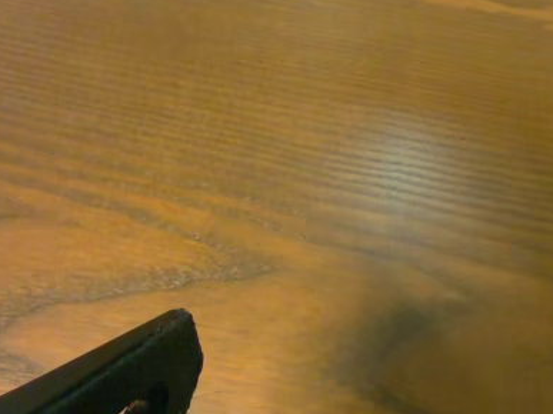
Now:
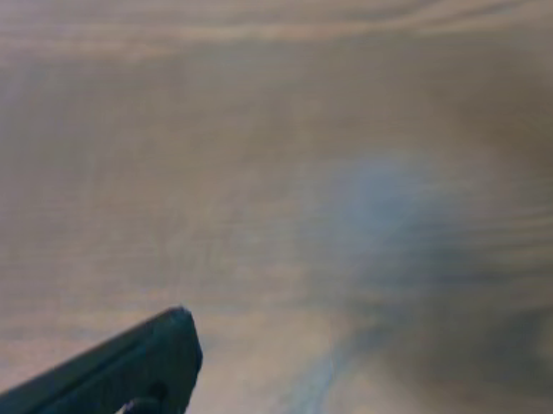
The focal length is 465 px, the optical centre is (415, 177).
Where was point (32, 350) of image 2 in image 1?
[96, 217]
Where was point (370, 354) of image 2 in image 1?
[441, 327]
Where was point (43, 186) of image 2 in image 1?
[147, 65]
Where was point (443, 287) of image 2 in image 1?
[531, 281]
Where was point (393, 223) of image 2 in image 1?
[490, 201]
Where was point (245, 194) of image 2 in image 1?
[344, 130]
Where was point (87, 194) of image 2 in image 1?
[188, 85]
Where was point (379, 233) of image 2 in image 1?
[474, 207]
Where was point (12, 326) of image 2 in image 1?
[83, 188]
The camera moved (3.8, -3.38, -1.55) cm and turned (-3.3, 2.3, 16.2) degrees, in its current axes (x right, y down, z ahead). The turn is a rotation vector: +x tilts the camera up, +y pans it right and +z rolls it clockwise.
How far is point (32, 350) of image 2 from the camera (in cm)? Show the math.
Match in image 1: (96, 217)
Lens distortion: too large to triangulate
Depth by eye: about 20.8 cm
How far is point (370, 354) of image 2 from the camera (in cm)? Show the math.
Match in image 1: (441, 327)
Lens distortion: small
Without the rotation = (441, 327) rotated by (3.3, -2.3, -16.2) degrees = (459, 288)
Parallax in x = 459 - 370 = 89 px
Pixels from centre = 459 - 415 = 44 px
Depth = (focal length * move right - pixels from centre * move ahead) / parallax = (465 * 3.8 - 44 * (-1.55)) / 89 = (1767 - (-68.2)) / 89 = 1835.2 / 89 = 20.6 cm
